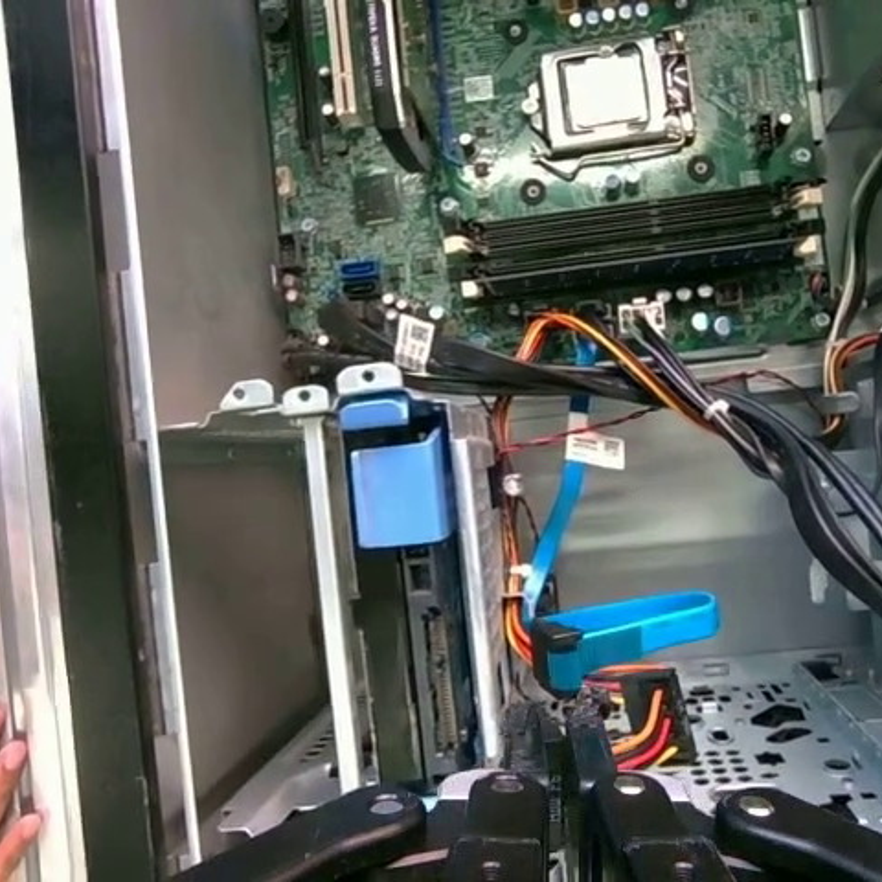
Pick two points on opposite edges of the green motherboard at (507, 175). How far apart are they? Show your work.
Physical size ≈ 24.3 cm
Edges: (276, 175), (816, 175)
Size in the image = 816 - 276 = 540 px
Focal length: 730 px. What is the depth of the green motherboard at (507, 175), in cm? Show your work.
Distance = focal length × physical size / size in the image = 730 × 24.3 / 540 = 32.9 cm
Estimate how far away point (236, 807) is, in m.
0.21
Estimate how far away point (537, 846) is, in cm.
9.6
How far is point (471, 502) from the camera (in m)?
0.20
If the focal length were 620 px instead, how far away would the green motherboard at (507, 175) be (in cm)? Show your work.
Distance = focal length × physical size / size in the image = 620 × 24.3 / 540 = 27.9 cm
